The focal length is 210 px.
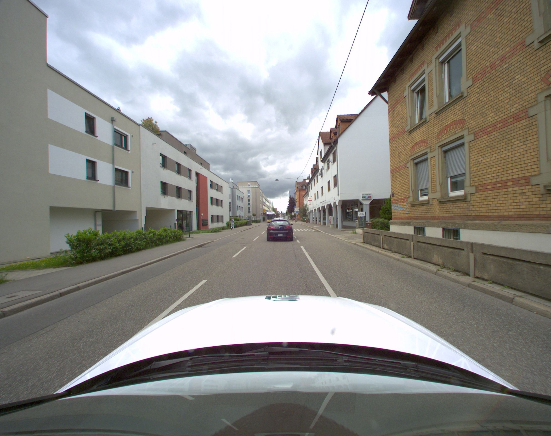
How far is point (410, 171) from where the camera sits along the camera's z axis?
9553 millimetres

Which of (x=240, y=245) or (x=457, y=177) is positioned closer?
(x=457, y=177)

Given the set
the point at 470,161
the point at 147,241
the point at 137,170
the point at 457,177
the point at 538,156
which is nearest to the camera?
the point at 538,156

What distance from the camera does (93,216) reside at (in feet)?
47.4

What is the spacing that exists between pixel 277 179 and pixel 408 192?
79.5ft

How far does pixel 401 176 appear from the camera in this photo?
10311 millimetres

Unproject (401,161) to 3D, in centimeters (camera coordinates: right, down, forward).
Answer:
(611, -272, 1031)

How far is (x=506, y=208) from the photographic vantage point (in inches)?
218

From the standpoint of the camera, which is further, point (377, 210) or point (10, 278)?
point (377, 210)

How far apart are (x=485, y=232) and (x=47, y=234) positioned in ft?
60.5

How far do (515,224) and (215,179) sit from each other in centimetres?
3710

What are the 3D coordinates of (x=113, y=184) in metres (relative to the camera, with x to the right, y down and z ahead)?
(-11.80, -2.23, 14.66)

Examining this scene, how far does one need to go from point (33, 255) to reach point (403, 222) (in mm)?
17941

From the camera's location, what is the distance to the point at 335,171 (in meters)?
22.8

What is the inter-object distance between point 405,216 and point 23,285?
531 inches

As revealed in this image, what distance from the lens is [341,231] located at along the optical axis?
62.9 feet

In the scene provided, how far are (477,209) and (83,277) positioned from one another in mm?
11678

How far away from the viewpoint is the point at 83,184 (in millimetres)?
12496

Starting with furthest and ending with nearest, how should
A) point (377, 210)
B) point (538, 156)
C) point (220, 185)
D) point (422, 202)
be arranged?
point (220, 185)
point (377, 210)
point (422, 202)
point (538, 156)

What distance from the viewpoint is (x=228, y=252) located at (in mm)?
9482

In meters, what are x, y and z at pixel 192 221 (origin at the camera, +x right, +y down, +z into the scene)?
(-11.58, 0.64, 27.63)

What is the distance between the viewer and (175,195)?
23.2 meters

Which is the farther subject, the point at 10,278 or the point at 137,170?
the point at 137,170
